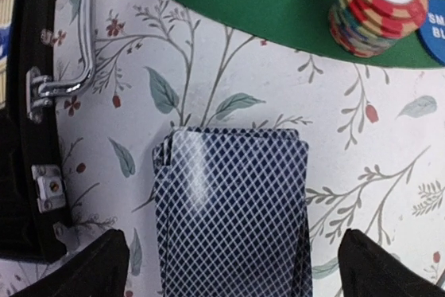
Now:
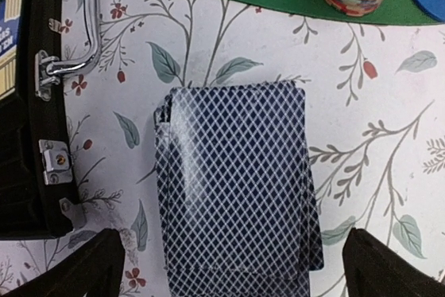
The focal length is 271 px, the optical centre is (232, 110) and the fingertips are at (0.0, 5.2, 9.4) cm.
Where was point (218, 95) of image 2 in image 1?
[219, 140]
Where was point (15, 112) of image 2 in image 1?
[5, 131]
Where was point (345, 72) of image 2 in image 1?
[347, 115]
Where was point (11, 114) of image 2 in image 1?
[1, 131]
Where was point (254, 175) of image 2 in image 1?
[252, 220]
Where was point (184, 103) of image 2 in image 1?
[185, 146]
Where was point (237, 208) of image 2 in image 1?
[233, 249]
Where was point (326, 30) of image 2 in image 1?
[332, 70]
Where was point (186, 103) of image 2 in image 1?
[187, 146]
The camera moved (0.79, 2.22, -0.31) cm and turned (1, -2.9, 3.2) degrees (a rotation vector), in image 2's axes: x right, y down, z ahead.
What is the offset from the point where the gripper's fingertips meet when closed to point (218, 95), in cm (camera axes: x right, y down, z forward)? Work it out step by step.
In image 1: (219, 140)
Lens distortion: small
Corrected for the turn = (219, 140) rotated by (-1, 2.9, -3.2) degrees = (235, 145)
Disparity in y = 145 - 95 = 50 px
Pixels from centre = 145 - 110 = 35 px
Depth = (focal length * move down - pixels from centre * move ahead) / disparity = (271 * 2.22 - 35 * (-0.31)) / 50 = (601.62 - (-10.85)) / 50 = 612.47 / 50 = 12.2 cm
Right of the camera = (x - centre x) * depth / focal length = (218 - 232) * 12.2 / 271 = -0.6 cm
Down from the camera = (y - centre y) * depth / focal length = (95 - 110) * 12.2 / 271 = -0.7 cm
Offset = (right, down, depth) - fingertips = (-0.6, -0.7, 12.2) - (0.0, 5.2, 9.4) = (-0.6, -5.9, 2.8) cm
Between the fingers? no
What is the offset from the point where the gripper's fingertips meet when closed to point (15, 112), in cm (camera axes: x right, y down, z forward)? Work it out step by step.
In image 1: (5, 131)
Lens distortion: too large to triangulate
Depth: about 15.9 cm
Right of the camera: about -16.4 cm
Down from the camera: about 0.2 cm
Offset = (right, down, depth) - fingertips = (-16.4, 0.2, 15.9) - (0.0, 5.2, 9.4) = (-16.4, -5.0, 6.5) cm
Between the fingers? no
